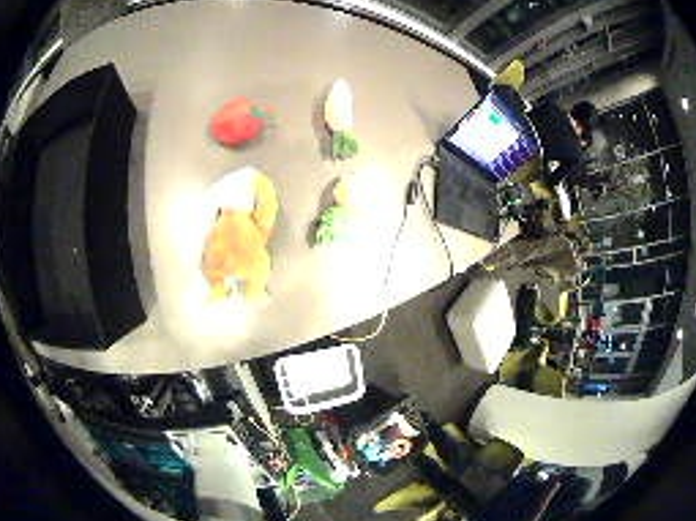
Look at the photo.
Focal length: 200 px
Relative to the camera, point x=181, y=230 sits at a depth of 28cm.
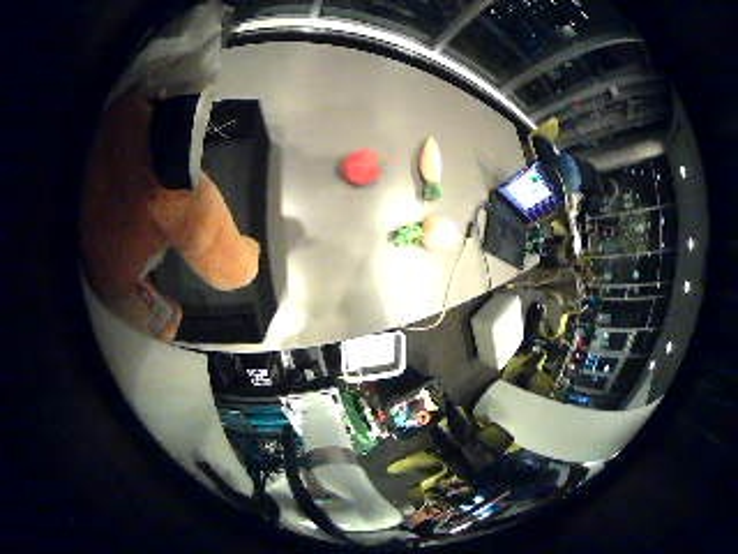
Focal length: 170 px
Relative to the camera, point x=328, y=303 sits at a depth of 36cm.
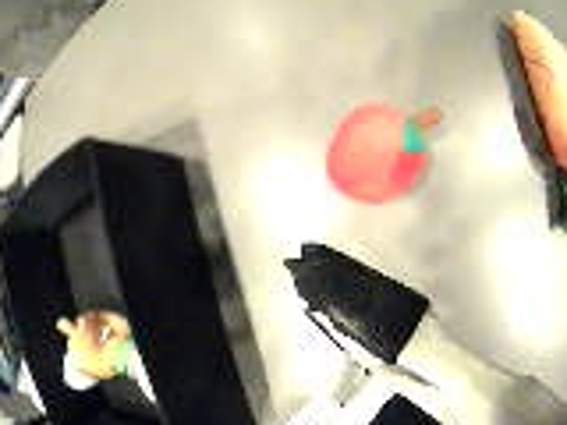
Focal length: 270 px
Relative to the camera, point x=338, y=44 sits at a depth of 27cm.
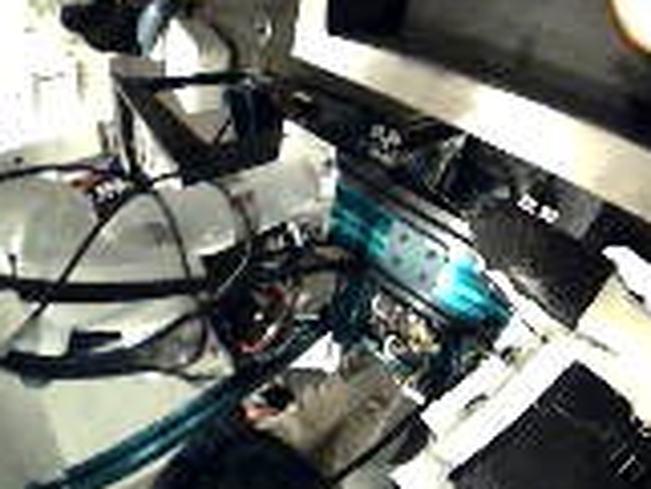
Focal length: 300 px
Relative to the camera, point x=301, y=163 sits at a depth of 50cm.
